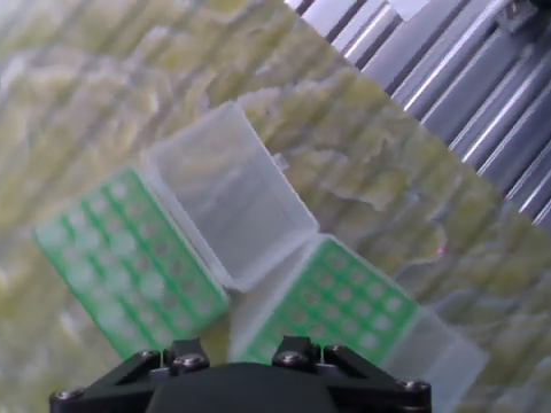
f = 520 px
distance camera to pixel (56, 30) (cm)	48.3
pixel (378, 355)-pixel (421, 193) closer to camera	pixel (378, 355)
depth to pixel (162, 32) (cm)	49.6
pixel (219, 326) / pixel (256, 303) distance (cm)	8.5
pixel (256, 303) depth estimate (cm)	44.7
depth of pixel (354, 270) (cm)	39.1
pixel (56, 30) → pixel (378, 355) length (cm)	40.7
